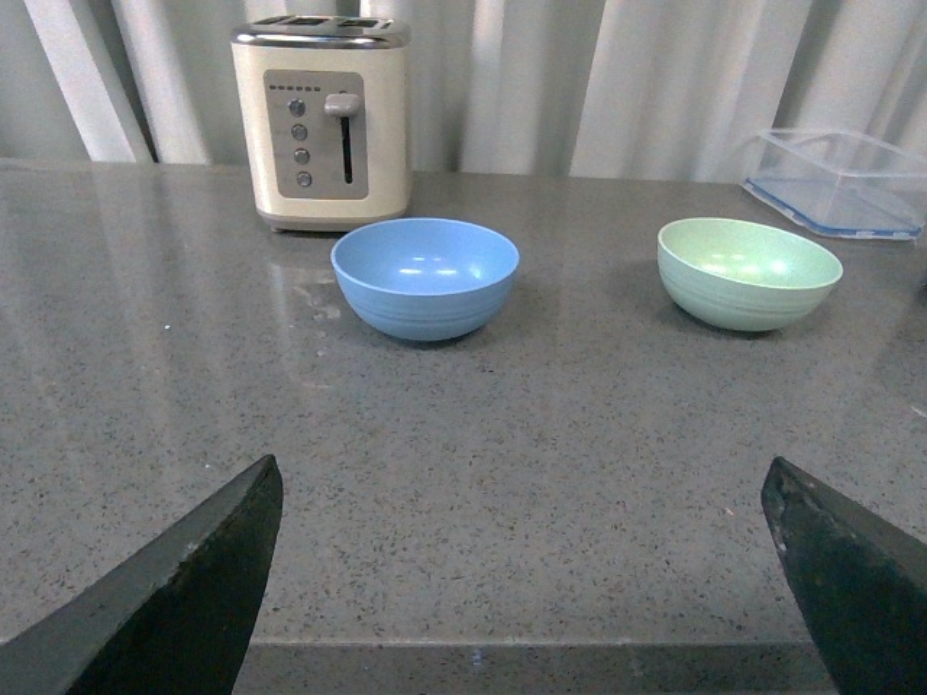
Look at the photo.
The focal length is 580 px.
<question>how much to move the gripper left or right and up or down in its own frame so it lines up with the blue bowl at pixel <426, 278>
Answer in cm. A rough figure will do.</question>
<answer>4 cm left and 11 cm down.</answer>
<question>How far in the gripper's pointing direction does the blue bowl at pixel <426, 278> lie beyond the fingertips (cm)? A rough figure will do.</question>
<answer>37 cm.</answer>
